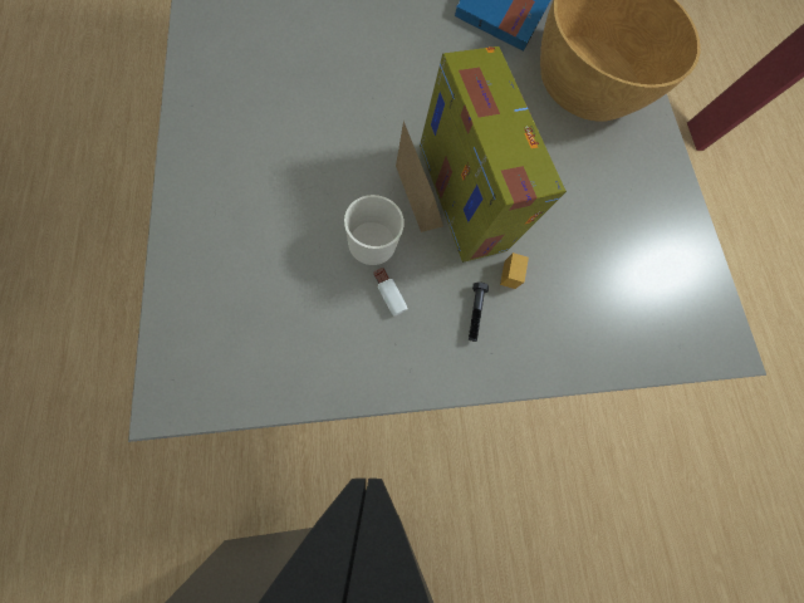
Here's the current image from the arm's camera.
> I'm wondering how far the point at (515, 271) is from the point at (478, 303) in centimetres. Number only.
5
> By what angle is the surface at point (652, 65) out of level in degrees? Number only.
68
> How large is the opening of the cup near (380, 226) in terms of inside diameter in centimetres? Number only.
5
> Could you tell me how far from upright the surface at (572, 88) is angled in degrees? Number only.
16
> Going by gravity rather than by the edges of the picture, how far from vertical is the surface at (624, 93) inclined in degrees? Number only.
6
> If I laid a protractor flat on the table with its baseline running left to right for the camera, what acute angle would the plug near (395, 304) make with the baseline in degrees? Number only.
62
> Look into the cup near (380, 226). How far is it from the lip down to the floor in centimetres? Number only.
5
